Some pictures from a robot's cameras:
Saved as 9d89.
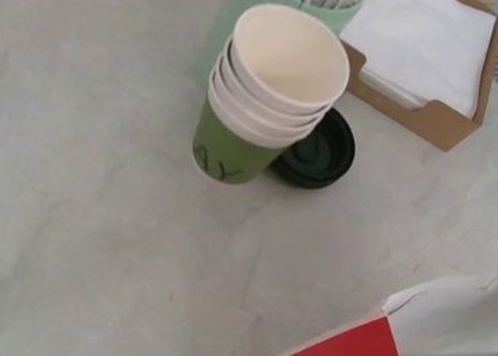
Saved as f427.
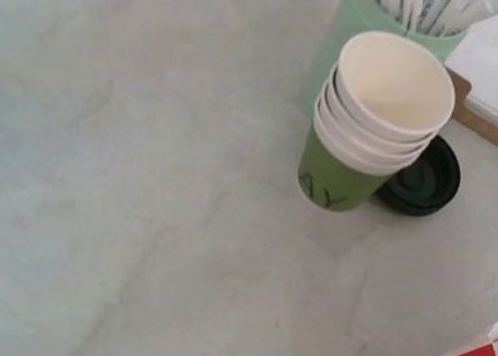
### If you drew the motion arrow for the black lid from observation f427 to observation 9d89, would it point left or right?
Left

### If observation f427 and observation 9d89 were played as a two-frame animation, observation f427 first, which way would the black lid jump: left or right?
Left

